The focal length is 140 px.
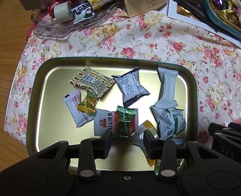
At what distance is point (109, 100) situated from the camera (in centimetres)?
25.0

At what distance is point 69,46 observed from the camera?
10.61 inches

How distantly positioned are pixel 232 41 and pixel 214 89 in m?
0.15

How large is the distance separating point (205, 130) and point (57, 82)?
31.7cm

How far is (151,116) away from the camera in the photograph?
0.24 metres

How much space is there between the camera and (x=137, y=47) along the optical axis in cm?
26.8

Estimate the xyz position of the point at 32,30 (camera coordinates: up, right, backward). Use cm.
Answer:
(18.0, -23.9, -28.1)

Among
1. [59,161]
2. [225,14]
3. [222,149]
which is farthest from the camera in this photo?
[225,14]

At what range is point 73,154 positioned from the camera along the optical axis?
91mm

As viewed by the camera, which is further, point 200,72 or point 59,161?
point 200,72

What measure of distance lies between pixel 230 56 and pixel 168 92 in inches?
8.56

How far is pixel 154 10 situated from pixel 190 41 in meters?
0.11

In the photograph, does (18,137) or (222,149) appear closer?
(222,149)

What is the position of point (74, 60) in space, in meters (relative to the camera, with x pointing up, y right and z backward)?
(0.072, -0.090, -0.249)

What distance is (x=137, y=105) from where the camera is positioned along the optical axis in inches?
9.65

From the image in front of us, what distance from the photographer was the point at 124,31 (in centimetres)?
25.7

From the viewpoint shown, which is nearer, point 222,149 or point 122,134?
point 222,149

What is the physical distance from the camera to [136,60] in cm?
23.6

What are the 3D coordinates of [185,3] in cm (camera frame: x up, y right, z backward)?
(24.0, 15.9, -25.6)

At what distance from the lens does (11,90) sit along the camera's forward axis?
26.3 centimetres

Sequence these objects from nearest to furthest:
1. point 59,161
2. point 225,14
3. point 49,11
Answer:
point 59,161
point 225,14
point 49,11

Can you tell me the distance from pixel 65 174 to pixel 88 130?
0.19m

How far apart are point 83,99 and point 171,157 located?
20.8cm
